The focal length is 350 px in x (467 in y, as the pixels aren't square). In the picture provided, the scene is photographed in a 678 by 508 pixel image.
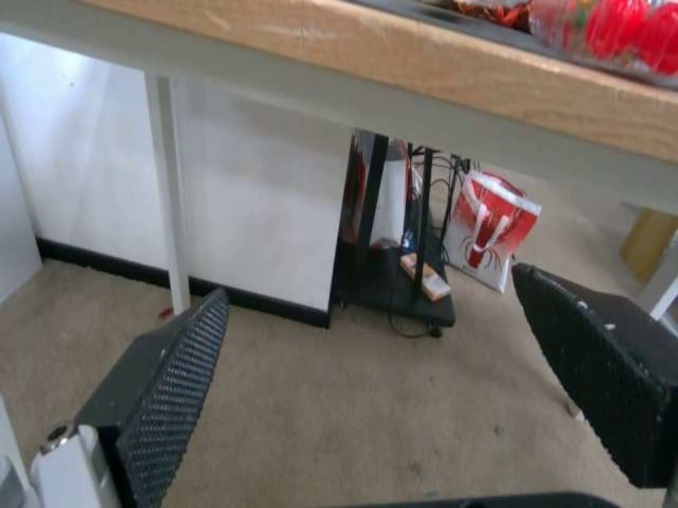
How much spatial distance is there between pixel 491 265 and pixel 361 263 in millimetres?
588

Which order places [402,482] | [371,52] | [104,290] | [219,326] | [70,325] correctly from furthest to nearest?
[104,290]
[70,325]
[402,482]
[371,52]
[219,326]

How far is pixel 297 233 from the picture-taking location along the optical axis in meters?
0.946

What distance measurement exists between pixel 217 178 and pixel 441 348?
0.773m

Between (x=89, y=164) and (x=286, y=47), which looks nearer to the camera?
(x=286, y=47)

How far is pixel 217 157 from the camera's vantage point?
2.861 ft

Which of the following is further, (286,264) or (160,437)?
(286,264)

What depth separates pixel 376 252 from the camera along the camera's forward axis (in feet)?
4.128

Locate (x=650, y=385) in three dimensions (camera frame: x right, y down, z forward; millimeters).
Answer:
(63, 19, 69)

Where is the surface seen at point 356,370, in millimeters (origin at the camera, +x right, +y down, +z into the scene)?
(48, 231, 979)

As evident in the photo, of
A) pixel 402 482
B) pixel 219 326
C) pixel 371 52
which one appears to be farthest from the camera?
pixel 402 482

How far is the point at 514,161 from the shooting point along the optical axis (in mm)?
188

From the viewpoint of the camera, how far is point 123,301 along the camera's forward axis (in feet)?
3.249

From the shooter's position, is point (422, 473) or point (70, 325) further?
point (70, 325)

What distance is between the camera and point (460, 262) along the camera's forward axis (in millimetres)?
1419

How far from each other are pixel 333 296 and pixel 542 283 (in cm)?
100.0

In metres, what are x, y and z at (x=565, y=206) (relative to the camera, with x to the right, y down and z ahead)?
(1.478, -0.279, 2.236)

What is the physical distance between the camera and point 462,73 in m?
0.162

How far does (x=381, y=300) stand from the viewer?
1.091m

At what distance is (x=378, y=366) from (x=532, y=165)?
2.833ft

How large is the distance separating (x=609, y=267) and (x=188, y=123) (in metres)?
1.999

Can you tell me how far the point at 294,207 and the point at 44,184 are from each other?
2.305 feet

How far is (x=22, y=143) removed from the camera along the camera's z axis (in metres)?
0.897
